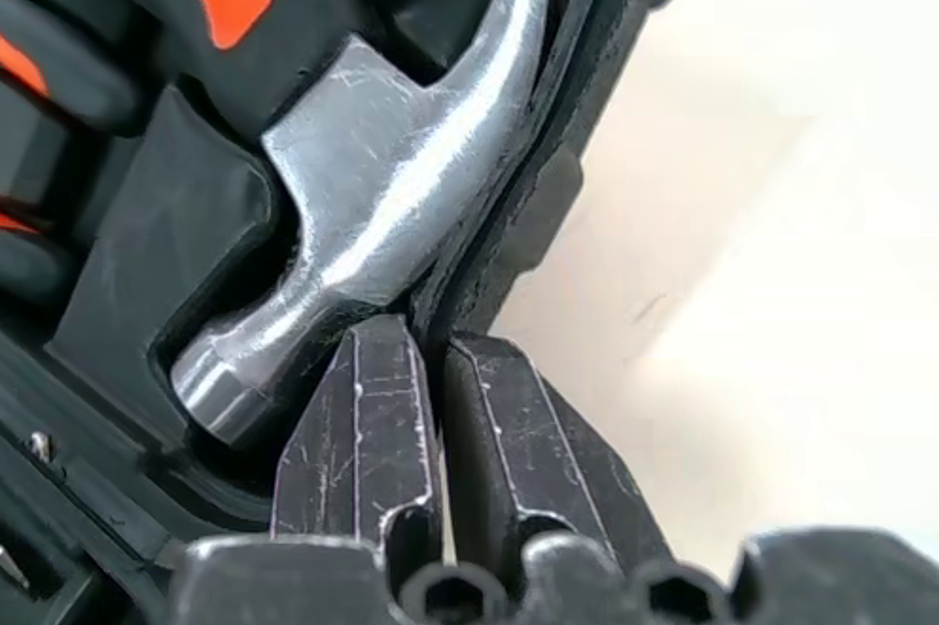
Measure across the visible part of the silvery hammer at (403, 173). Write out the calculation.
Real size: about 2.8 cm
Endpoints: (310, 89), (462, 226)
Apparent size = sqrt((462 - 310)^2 + (226 - 89)^2) = 205 px
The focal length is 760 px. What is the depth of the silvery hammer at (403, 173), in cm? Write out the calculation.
Depth = focal length * real size / apparent size = 760 * 2.8 / 205 = 10.4 cm
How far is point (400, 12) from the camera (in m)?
0.104
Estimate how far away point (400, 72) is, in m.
0.099
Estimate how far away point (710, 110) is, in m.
0.158
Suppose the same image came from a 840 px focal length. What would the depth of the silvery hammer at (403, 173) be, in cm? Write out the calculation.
Depth = focal length * real size / apparent size = 840 * 2.8 / 205 = 11.5 cm
